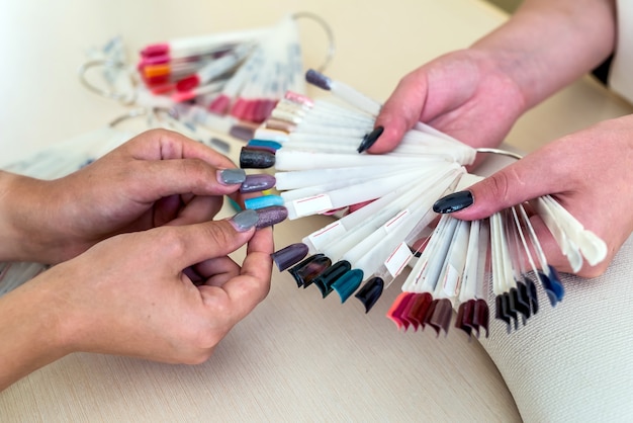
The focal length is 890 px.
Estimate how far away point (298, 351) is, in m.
0.377
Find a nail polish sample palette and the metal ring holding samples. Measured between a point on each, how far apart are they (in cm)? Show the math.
Nail polish sample palette: at (404, 220), depth ≈ 36.5 cm
Metal ring holding samples: at (326, 30), depth ≈ 56.8 cm
Gap across the image ≈ 12.2 cm
Depth gap = 56.8 − 36.5 = 20.3 cm
Total distance = √(gap across the image² + depth gap²) = √(12.2² + 20.3²) = 23.7 cm
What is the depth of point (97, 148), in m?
0.465
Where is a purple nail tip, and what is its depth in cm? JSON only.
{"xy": [289, 255], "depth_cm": 35.7}
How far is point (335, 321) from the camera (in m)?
0.389
